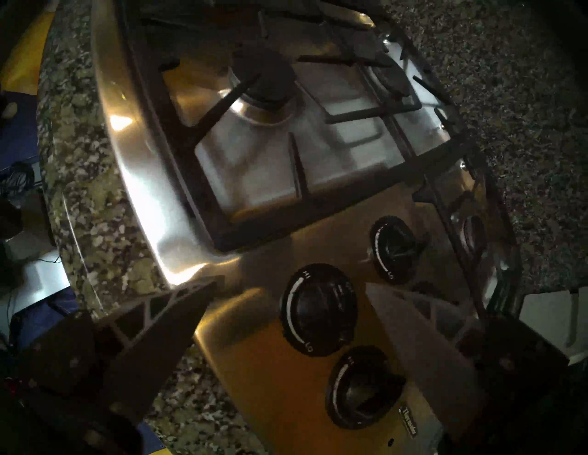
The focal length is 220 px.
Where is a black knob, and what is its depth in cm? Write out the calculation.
Position in the image: (318, 310)
Edges: (319, 263), (319, 356)
Size in the image = 356 - 263 = 93 px
True size ≈ 6.8 cm
Depth = focal length * true size / size in the image = 220 * 6.8 / 93 = 16.1 cm
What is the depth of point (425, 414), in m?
0.186
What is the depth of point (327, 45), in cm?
24.0
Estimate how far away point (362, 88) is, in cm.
24.4
